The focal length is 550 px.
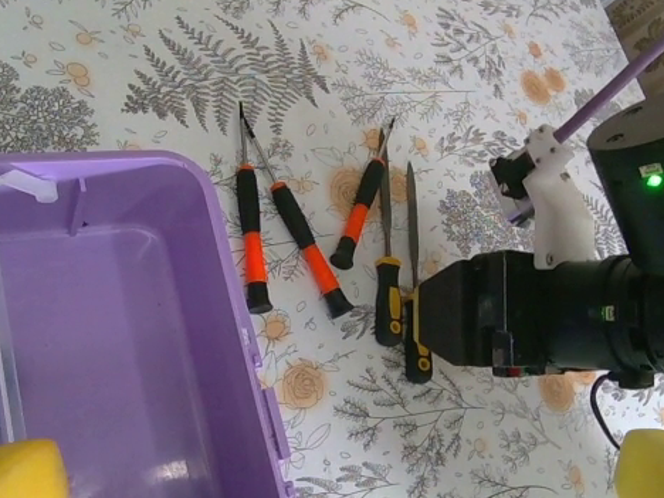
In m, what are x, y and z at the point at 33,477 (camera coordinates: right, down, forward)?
(-0.047, 0.036, 0.085)

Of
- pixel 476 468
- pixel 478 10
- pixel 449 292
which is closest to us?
pixel 449 292

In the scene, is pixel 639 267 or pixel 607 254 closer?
pixel 639 267

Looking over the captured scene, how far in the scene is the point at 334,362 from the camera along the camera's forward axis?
0.345m

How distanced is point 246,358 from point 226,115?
0.191 metres

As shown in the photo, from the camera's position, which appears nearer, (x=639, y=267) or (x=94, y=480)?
(x=639, y=267)

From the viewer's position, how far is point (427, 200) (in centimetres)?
43.5

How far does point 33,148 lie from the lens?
0.301m

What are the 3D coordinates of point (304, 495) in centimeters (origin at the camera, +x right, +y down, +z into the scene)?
(-1.5, 13.8, 30.6)

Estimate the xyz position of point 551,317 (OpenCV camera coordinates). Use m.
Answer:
(0.111, 0.035, 0.279)

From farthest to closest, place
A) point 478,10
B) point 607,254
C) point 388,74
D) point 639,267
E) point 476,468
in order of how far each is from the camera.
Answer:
point 478,10
point 607,254
point 388,74
point 476,468
point 639,267

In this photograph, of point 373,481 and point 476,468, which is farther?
point 476,468

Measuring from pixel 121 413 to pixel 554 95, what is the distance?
517 millimetres

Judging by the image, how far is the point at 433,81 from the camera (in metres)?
0.490

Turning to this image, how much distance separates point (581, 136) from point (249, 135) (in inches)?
14.82

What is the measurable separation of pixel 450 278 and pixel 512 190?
61 mm

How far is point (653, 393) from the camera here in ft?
1.605

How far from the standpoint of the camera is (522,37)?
58.9 centimetres

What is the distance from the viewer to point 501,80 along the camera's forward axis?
54.3 centimetres

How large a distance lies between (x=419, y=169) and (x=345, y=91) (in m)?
0.084

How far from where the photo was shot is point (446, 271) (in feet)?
1.038

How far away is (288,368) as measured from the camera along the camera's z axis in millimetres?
329

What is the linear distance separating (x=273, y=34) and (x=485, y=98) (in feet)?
0.707
